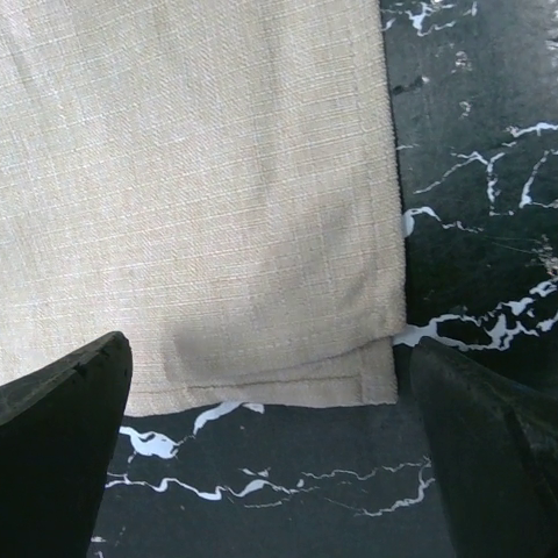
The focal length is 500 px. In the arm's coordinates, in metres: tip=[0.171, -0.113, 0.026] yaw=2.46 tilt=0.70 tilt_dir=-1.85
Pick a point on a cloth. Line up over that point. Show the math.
Cloth: at (93, 167)
Spot straight below the gripper: (282, 330)
Error right in the image ≈ -0.070 m
Error up in the image ≈ 0.050 m
Image right, in the arm's axes = (cos(yaw), sin(yaw)) = (cos(2.46), sin(2.46)) = (-0.777, 0.630)
Image up, in the arm's axes = (-sin(yaw), cos(yaw)) = (-0.630, -0.777)
Move = error right × image right + error up × image up = -0.070 × (-0.777, 0.630) + 0.050 × (-0.630, -0.777) = (0.023, -0.083) m
Target = tip + move = (0.171, -0.113) + (0.023, -0.083) = (0.194, -0.196) m
Length of the move = √(0.023² + (-0.083)²) = 0.086 m
Lined up already (within 0.02 m)? 0.086 ≥ 0.02, so no
